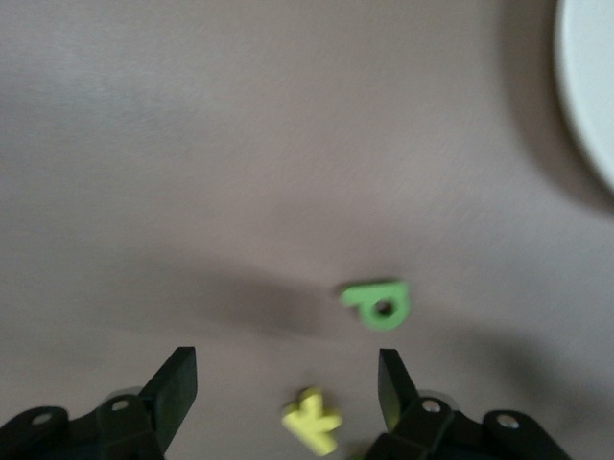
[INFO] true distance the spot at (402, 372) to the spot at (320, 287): 0.069 meters
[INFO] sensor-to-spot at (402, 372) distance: 0.132 meters
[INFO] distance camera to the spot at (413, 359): 0.201 meters
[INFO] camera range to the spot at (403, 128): 0.178 meters
